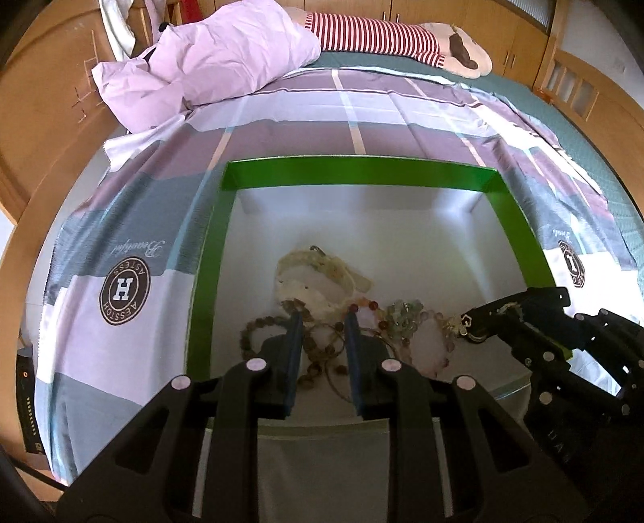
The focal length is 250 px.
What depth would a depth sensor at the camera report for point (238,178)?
20.7 centimetres
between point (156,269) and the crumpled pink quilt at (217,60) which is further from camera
the crumpled pink quilt at (217,60)
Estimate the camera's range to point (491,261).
22.3 centimetres
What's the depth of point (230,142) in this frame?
32.7 centimetres
